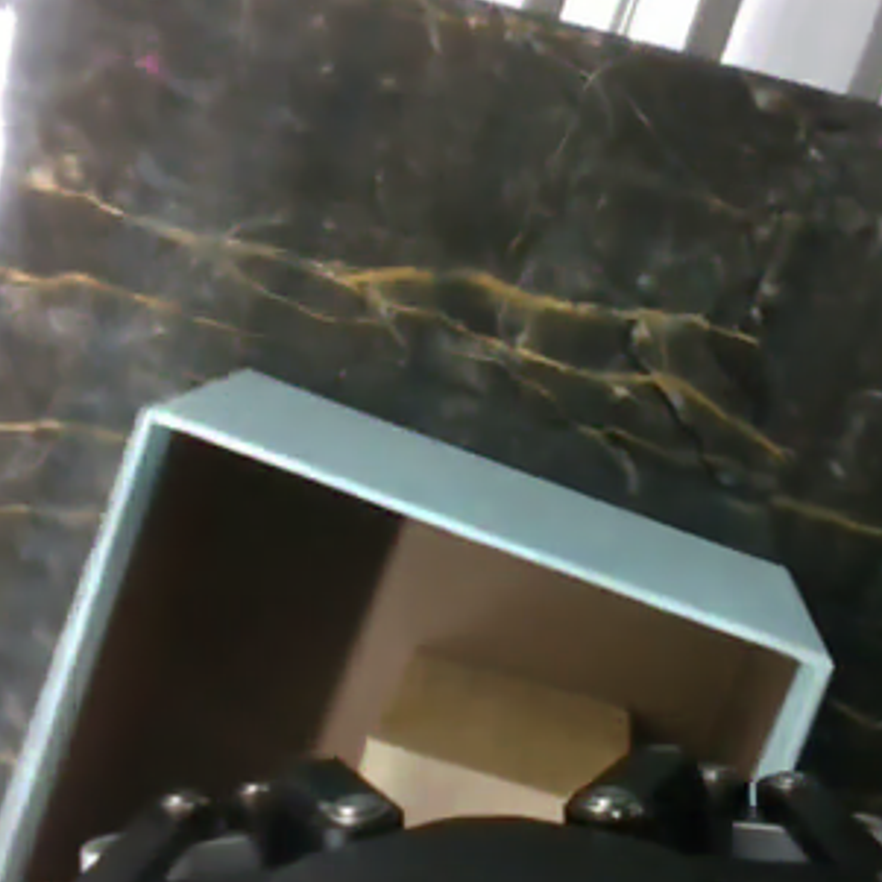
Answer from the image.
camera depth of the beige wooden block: 29.1 cm
